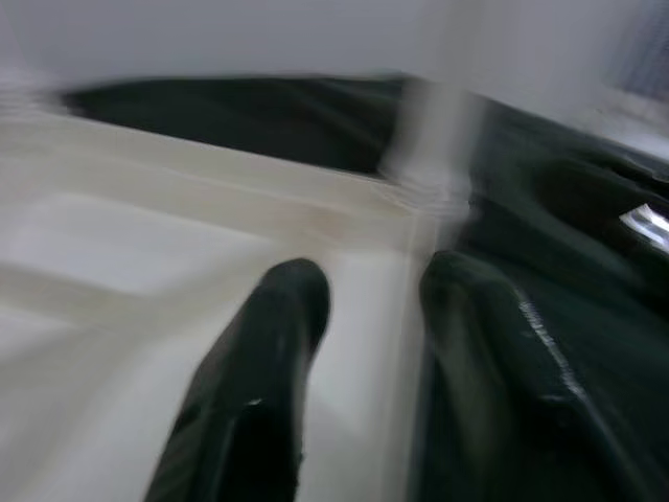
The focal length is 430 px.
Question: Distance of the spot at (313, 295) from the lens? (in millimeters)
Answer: 83 mm

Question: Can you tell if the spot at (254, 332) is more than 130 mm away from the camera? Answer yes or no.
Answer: no

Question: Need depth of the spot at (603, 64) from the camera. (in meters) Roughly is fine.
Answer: 0.88 m

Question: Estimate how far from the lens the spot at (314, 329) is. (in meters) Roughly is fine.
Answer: 0.08 m

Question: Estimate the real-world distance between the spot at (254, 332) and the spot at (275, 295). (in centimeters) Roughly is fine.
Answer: 1 cm

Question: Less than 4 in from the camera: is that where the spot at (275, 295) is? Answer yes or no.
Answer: yes

